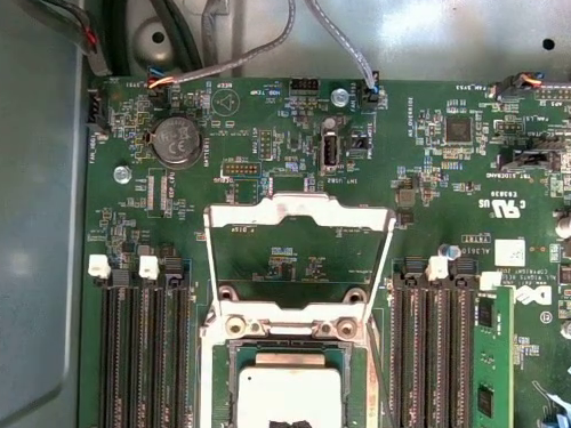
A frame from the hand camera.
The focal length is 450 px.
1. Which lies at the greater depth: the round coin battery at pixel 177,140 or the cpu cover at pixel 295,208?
The round coin battery
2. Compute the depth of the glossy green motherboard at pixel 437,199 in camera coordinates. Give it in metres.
0.195 metres
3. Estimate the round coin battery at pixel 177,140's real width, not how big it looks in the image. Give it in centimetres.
2.1 centimetres
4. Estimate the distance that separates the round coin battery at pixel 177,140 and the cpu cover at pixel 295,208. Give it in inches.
3.0 inches
